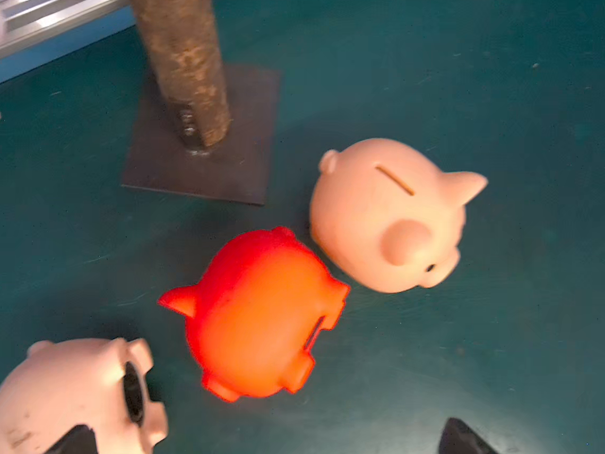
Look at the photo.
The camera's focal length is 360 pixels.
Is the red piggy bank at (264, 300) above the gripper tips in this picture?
Yes.
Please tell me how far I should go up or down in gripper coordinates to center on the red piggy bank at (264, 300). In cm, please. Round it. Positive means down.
6
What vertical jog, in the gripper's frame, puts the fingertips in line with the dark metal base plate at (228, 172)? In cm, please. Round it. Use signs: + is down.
4
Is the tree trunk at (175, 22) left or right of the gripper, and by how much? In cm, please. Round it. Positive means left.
5
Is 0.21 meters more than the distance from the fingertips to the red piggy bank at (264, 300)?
Yes.
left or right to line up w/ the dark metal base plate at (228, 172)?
left
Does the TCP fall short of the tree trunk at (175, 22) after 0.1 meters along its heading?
Yes.
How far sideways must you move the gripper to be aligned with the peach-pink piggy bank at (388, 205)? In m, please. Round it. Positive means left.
-0.08
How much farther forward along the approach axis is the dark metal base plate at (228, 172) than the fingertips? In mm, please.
260
